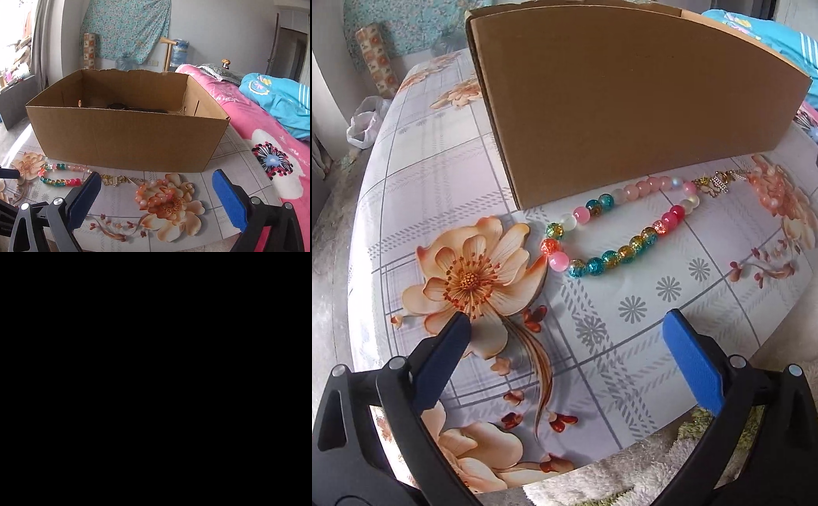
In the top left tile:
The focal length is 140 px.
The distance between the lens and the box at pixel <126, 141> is 18.0 centimetres.
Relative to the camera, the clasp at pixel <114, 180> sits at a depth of 19.9 centimetres.
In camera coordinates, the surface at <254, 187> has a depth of 18.3 centimetres.
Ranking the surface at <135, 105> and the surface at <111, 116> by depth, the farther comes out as the surface at <135, 105>.
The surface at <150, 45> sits 187.6 centimetres from the camera.
